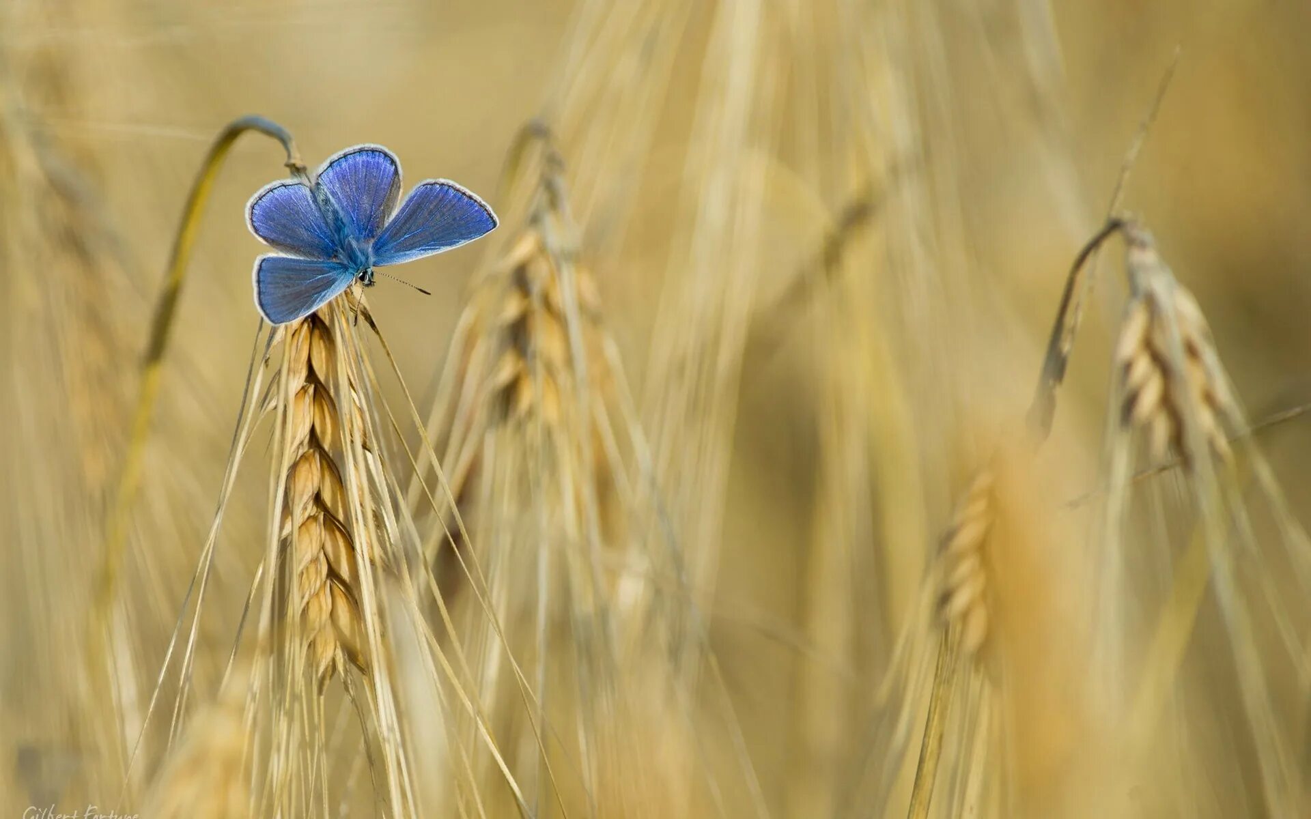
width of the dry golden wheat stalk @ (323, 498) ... 0.4 inches.
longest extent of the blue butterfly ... 1.2 inches.
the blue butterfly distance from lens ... 6.8 inches.
